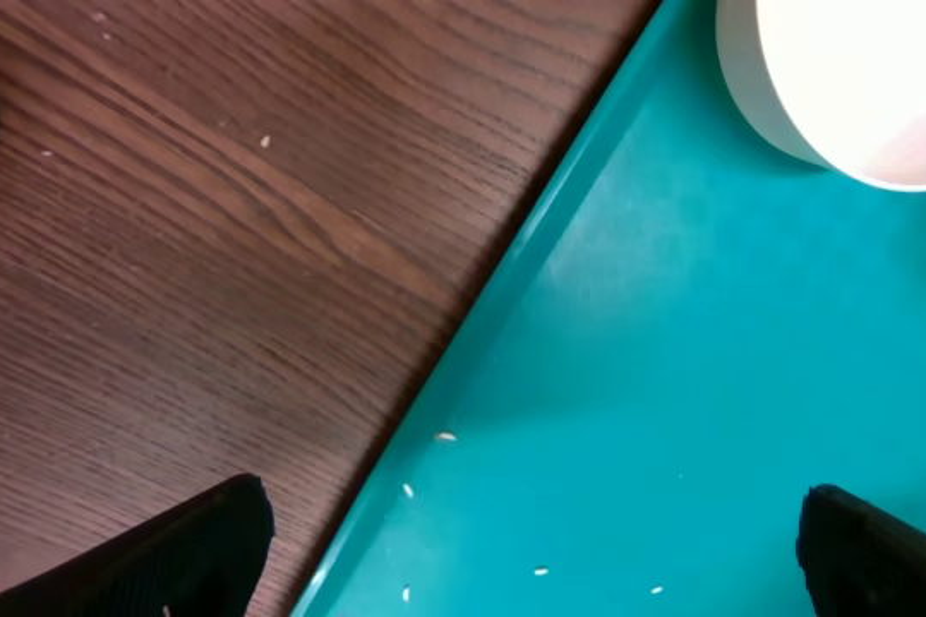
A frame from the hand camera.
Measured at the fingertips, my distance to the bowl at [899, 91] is 21.0 cm.
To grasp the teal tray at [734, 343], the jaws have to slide right.
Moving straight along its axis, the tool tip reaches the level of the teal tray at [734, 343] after 12.7 cm.
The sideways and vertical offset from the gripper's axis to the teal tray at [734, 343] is 8.1 cm to the right and 4.0 cm down.
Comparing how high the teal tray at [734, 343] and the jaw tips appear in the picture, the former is higher.
